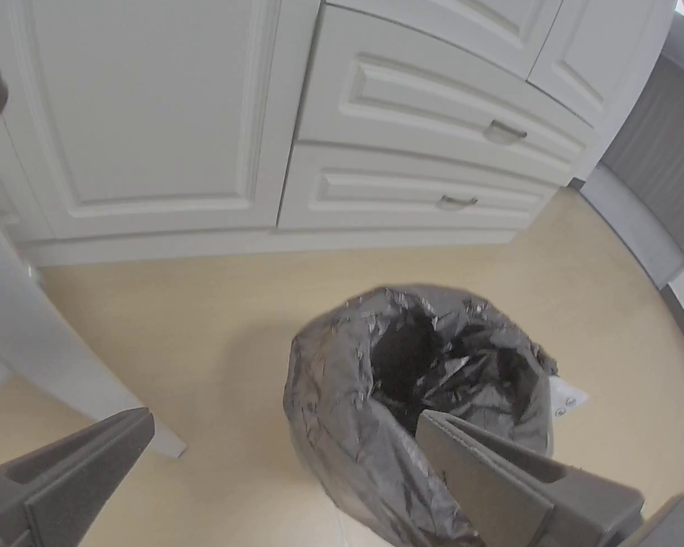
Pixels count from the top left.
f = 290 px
what is distance of point (511,260) to the camera
Answer in a sentence.
From the lens, point (511,260) is about 34.7 in away.
Order point (495,188) and point (211,189) by distance to the camera: which is closest? Answer in a sentence.
Between point (495,188) and point (211,189), the one closer to the camera is point (211,189).
distance camera point (312,432)
Answer in a sentence.
Seen from the camera, point (312,432) lies at a depth of 8.1 in.
point (453,315) further than 7 in from cam
Yes or no?
Yes
